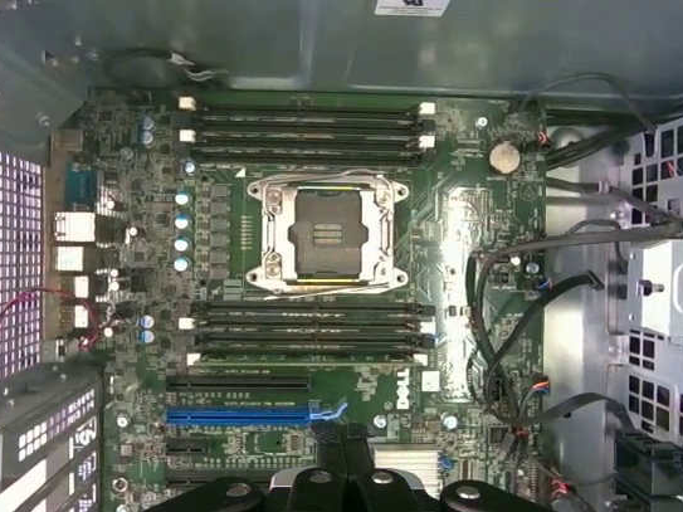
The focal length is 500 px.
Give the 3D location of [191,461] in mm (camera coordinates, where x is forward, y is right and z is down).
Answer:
(314, -97, 133)

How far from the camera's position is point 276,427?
319mm

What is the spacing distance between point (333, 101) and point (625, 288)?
24.0cm

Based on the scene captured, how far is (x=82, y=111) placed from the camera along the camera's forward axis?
30.9 centimetres

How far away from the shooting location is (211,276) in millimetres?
314

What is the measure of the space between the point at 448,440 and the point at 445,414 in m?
0.018

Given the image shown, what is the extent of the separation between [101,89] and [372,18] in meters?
0.189

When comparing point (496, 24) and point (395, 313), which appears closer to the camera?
point (496, 24)

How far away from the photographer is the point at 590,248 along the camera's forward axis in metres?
0.347

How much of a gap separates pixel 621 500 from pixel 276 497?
0.281 meters

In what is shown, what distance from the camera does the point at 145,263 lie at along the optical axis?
0.312 m

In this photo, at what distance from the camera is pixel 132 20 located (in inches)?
8.71

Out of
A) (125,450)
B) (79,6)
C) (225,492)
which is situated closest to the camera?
(225,492)

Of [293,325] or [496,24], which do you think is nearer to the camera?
[496,24]

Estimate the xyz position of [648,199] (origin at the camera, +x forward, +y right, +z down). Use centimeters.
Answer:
(33.2, 20.0, -3.7)

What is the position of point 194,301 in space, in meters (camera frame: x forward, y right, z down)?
(0.313, -0.094, 0.029)

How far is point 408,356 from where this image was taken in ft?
1.057

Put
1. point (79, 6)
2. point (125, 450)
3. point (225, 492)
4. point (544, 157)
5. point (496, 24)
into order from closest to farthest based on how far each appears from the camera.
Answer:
point (225, 492)
point (79, 6)
point (496, 24)
point (125, 450)
point (544, 157)

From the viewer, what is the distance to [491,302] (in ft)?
1.079

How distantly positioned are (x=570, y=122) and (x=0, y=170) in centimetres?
35.0

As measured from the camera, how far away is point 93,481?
0.299m

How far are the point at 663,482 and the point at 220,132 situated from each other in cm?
32.3

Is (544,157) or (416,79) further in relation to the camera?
(544,157)
